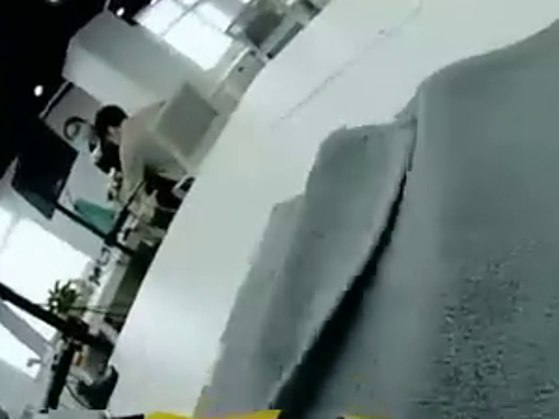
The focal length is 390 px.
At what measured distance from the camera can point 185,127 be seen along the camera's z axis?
198.2cm

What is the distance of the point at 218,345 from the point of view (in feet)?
1.050

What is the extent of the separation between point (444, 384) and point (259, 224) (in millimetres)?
299

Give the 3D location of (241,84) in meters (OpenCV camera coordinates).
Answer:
(-0.321, -1.028, 3.110)

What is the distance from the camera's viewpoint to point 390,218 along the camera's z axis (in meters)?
0.203

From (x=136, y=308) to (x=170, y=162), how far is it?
4.607ft

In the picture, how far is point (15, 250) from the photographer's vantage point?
322.7 cm

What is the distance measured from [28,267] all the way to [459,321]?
13.226 ft

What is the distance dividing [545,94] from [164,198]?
2.345 meters

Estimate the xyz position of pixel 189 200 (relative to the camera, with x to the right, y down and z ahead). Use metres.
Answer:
(-0.222, -0.024, 0.946)

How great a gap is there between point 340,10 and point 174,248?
650 millimetres

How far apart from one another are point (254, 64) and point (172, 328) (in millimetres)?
2785

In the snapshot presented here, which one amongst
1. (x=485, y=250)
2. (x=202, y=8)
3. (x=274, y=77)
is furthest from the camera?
(x=202, y=8)

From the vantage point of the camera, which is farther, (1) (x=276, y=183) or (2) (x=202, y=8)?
(2) (x=202, y=8)

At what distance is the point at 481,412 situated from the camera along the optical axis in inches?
4.22

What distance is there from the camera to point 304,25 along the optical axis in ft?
8.463

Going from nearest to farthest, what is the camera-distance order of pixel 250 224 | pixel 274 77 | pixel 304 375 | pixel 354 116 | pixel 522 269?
1. pixel 522 269
2. pixel 304 375
3. pixel 354 116
4. pixel 250 224
5. pixel 274 77

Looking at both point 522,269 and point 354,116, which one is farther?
point 354,116

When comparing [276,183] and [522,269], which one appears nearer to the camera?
[522,269]

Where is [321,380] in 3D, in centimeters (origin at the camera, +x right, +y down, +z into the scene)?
(2.0, 8.3, 17.6)

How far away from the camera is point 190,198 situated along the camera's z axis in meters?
0.939

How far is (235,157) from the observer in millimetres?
749

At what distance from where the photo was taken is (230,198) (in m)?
0.584
